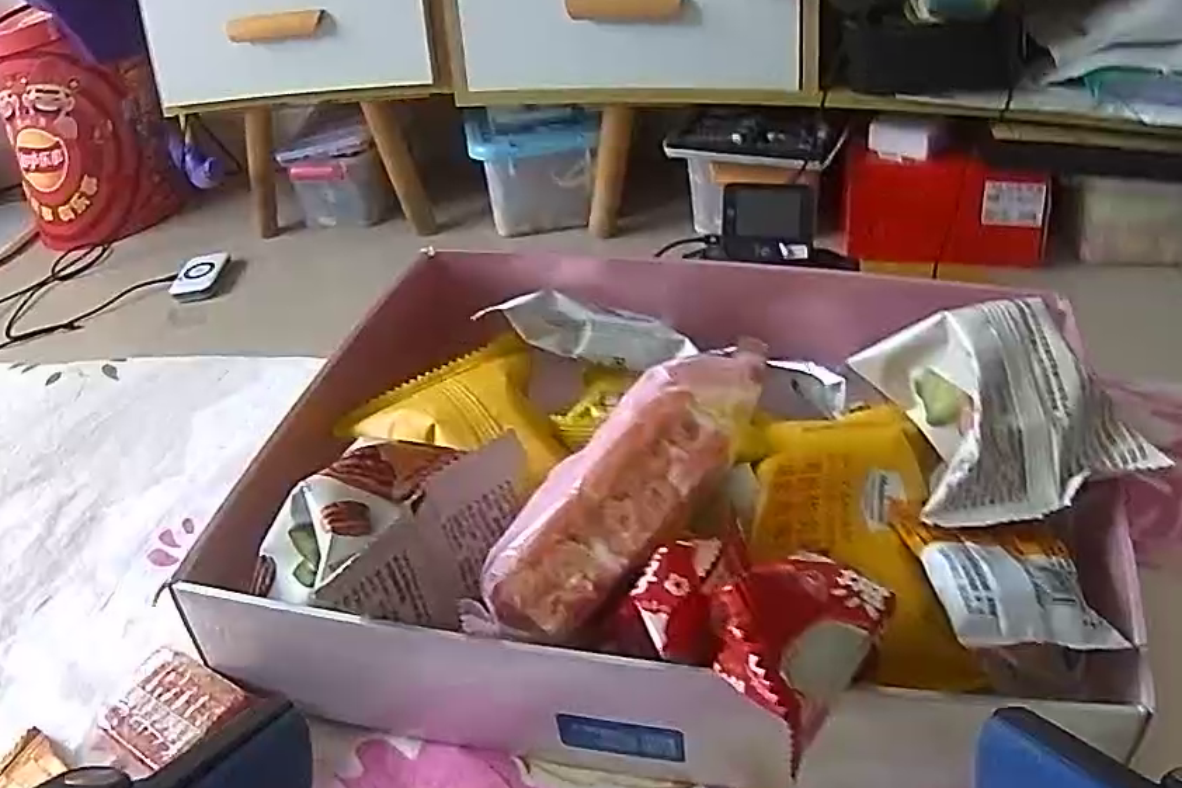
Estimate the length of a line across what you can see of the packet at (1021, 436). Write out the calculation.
Real size: about 6.1 cm
Endpoints: (960, 310), (1056, 508)
Apparent size = sqrt((1056 - 960)^2 + (508 - 310)^2) = 220 px
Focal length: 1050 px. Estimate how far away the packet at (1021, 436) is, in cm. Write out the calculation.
Depth = focal length * real size / apparent size = 1050 * 6.1 / 220 = 29.1 cm
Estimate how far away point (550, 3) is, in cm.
101.0
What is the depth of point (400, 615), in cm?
25.4
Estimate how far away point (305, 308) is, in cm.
113.1
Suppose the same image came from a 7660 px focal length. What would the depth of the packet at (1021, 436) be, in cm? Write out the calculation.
Depth = focal length * real size / apparent size = 7660 * 6.1 / 220 = 212.4 cm
